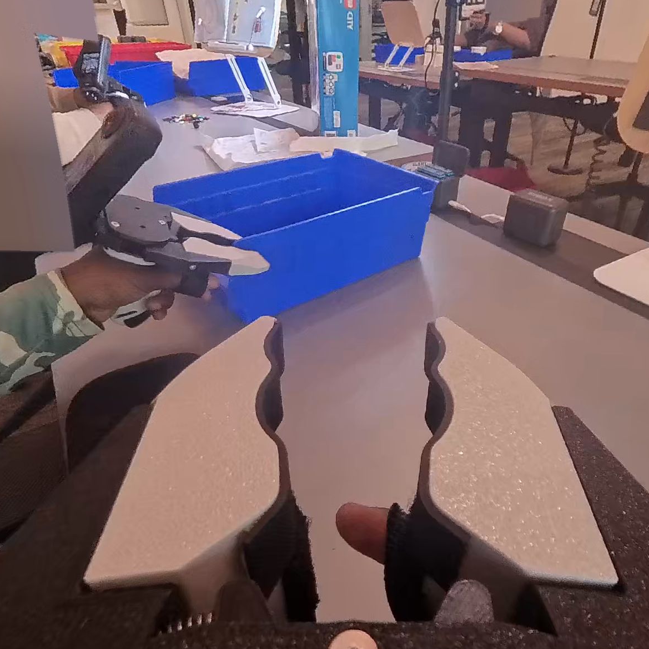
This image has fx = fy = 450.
- Point (148, 501) closer than 3 cm to the lens?
= No
- Depth to point (530, 419), please. Give it in cm. Leave out the unit.
= 8.6
- How far does point (367, 438) sit from point (169, 275) (cm)? Leave out the unit.
= 21.5
- the depth at point (275, 376) (cm)? Leave out the unit.
= 10.3
- Please tell me the depth of point (169, 275) as seen from the camera. Give it in cm. Leave out the unit.
= 39.4
- Depth to point (642, 219), please. Give it in cm. Leave out the unit.
= 148.5
- What is the depth value of point (193, 300) (cm)? Leave out the unit.
= 54.7
- If I drew a straight line from point (642, 219) to point (530, 419), how long would it be (cm)? Leave out the unit.
= 179.8
